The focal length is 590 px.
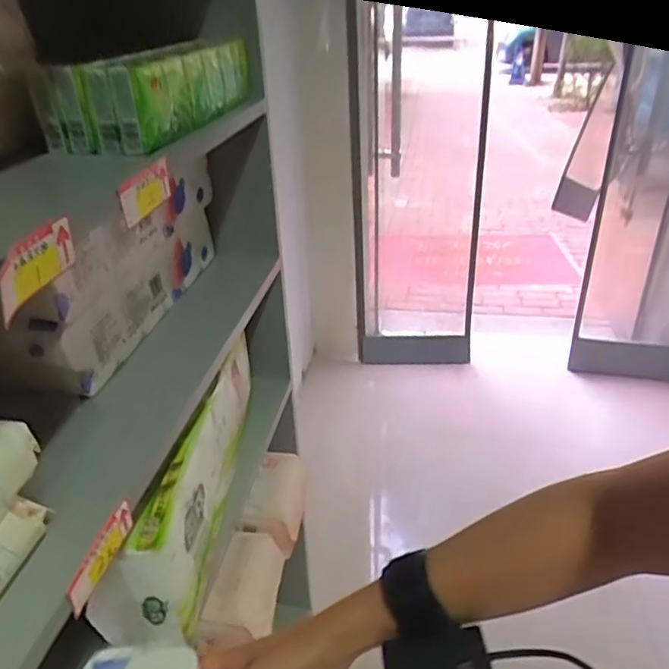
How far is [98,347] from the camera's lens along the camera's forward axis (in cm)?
63.1

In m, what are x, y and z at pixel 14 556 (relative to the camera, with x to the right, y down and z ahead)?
(-0.227, 0.157, 0.416)

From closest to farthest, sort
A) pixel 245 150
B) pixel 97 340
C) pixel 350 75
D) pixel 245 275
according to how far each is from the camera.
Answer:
pixel 97 340 → pixel 245 150 → pixel 245 275 → pixel 350 75

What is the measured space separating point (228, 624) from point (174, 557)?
0.999 feet

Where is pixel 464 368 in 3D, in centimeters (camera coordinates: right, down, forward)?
(57.1, 14.8, 257.9)

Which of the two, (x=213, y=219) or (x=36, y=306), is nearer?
(x=36, y=306)

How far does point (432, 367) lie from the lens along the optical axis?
8.432 ft

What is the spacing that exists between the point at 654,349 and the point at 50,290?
95.82 inches

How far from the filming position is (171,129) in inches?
23.02

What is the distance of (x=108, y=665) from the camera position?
45.2cm

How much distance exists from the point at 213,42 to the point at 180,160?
6.23 inches

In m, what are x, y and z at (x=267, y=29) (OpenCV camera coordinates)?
(-0.293, -1.335, 2.569)

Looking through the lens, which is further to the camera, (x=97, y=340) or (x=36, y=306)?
(x=97, y=340)

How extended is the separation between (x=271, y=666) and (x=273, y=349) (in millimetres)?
633

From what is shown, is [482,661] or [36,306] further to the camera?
[36,306]

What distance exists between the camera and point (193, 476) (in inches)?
26.55

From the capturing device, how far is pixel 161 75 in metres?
0.569

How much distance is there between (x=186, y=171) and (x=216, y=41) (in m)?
0.173

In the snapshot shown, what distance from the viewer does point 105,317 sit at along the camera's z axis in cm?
64.4

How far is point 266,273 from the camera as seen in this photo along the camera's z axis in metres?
0.954

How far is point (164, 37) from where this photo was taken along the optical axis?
0.811m

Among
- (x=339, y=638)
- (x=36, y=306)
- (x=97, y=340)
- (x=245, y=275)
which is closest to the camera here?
(x=339, y=638)

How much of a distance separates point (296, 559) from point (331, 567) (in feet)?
1.451
